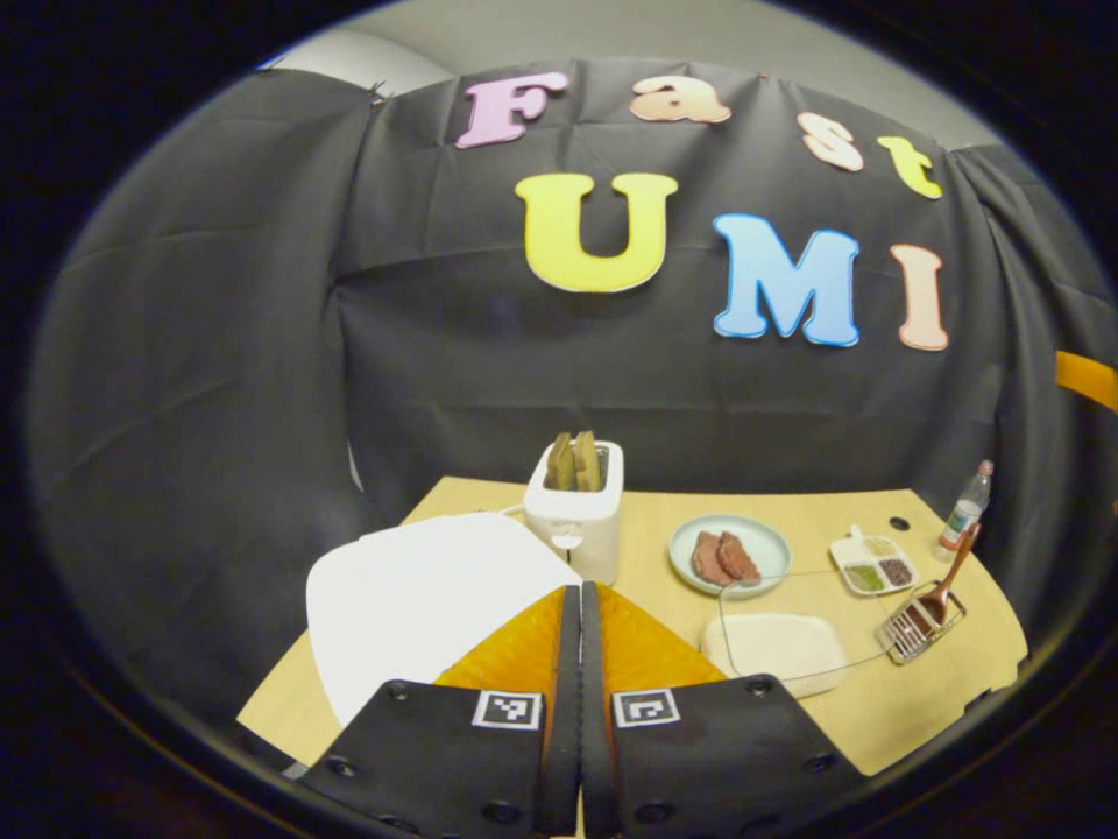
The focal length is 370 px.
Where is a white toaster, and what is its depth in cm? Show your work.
Pixel: (574, 501)
Endpoints: (521, 505), (619, 513)
Size in the image = √((619 − 521)² + (513 − 505)²) = 98 px
Physical size ≈ 13.8 cm
Distance = focal length × physical size / size in the image = 370 × 13.8 / 98 = 52.1 cm
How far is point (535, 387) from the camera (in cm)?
86.9
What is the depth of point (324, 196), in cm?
64.2
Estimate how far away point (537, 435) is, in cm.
90.8
